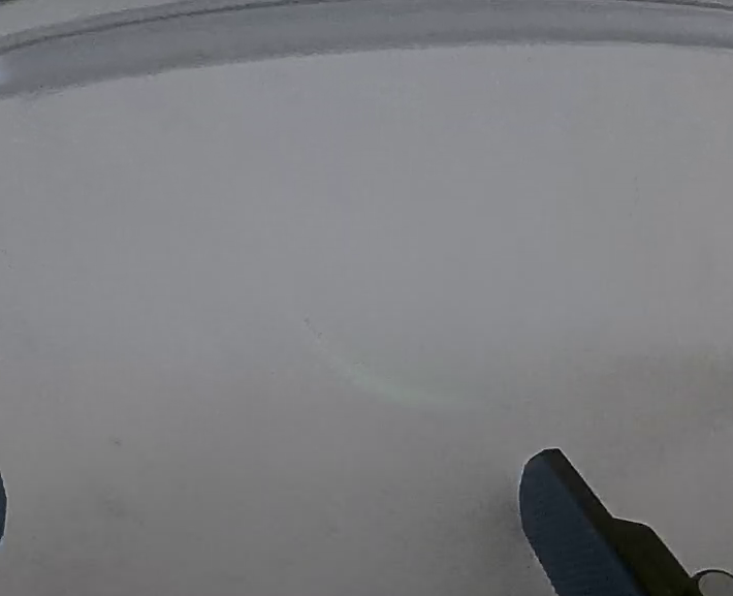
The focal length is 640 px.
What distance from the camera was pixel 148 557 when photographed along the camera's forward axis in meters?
0.11

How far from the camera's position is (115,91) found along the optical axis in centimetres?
19.1

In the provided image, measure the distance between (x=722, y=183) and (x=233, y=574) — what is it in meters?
0.18

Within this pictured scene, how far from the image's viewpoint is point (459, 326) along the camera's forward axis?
143 millimetres

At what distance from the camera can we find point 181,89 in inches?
7.55

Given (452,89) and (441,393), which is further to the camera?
(452,89)

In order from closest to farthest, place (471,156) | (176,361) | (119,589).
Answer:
(119,589)
(176,361)
(471,156)

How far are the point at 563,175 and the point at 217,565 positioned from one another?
0.445 ft

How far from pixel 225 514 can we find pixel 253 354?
0.04 meters

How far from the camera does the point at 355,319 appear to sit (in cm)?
14.3

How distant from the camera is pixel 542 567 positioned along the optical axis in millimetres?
112

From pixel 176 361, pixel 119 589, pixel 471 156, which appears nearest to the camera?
pixel 119 589

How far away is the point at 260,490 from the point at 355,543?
0.02 m

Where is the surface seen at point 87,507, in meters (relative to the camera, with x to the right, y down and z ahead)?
(-0.054, 0.042, 0.113)

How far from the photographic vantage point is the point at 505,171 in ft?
0.57

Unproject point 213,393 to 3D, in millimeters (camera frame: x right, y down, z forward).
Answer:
(-32, 20, 130)

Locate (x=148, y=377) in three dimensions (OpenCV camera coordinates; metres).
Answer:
(-0.047, 0.018, 0.131)

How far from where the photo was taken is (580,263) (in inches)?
6.12

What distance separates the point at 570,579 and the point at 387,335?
6.8cm

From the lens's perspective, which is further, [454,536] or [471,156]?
[471,156]

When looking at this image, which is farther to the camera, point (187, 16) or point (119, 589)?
point (187, 16)

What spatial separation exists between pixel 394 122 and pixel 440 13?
7.5 cm

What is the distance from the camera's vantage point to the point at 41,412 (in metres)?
0.12
